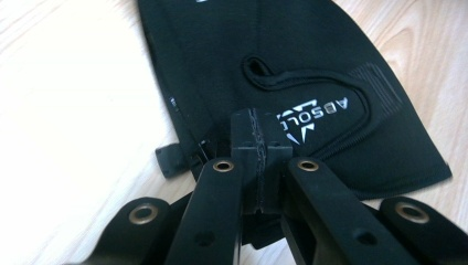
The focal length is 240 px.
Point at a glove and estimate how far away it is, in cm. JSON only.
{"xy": [287, 50], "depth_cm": 12.7}
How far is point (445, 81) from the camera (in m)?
0.164
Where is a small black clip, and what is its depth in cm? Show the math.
Position in the image: (168, 160)
Opposite edges: (165, 146), (177, 173)
Apparent span = sqrt((177 - 165)^2 + (173 - 146)^2) = 30 px
Actual span: about 1.3 cm
Depth = focal length * actual span / apparent span = 240 * 1.3 / 30 = 10.4 cm
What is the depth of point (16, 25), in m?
0.119
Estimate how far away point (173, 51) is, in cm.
11.1
